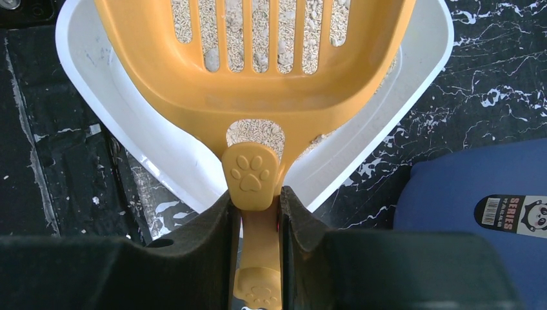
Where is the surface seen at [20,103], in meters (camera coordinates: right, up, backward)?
(-0.253, 0.054, -0.276)

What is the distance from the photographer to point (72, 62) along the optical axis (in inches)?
8.63

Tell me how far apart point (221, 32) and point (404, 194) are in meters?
0.315

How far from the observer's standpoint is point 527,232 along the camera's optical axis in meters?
0.197

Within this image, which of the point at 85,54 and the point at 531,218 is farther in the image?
the point at 85,54

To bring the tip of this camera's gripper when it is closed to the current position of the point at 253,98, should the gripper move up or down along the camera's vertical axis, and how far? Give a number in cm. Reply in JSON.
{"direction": "up", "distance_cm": 4.2}

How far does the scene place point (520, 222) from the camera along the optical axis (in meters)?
0.203

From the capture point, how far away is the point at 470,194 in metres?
0.254

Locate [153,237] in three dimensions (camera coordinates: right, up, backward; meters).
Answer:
(-0.132, -0.086, -0.303)

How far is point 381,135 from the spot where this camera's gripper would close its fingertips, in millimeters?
185

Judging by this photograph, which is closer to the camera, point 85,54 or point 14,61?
point 85,54

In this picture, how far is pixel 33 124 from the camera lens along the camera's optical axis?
0.281m

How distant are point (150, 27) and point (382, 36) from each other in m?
0.088

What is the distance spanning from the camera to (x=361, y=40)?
108 millimetres

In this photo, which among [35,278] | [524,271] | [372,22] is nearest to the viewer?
[35,278]

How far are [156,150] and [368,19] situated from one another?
260mm

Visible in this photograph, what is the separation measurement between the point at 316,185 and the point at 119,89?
22.6 cm

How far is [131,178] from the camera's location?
301 millimetres

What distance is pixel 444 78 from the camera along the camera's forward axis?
0.411 metres

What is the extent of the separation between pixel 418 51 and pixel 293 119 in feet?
1.039

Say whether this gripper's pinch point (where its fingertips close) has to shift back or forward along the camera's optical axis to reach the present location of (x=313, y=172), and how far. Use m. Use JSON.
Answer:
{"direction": "forward", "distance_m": 0.168}

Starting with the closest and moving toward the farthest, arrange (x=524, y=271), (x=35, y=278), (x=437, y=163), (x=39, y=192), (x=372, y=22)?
(x=35, y=278)
(x=372, y=22)
(x=524, y=271)
(x=39, y=192)
(x=437, y=163)

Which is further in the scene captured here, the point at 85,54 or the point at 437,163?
the point at 437,163

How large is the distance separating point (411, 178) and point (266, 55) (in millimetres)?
310

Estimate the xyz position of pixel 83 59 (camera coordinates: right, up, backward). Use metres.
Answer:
(-0.165, 0.085, -0.239)

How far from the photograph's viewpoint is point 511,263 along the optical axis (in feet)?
0.667

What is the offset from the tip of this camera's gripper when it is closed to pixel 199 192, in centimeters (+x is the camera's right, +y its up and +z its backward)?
(-7.5, -2.0, -16.2)
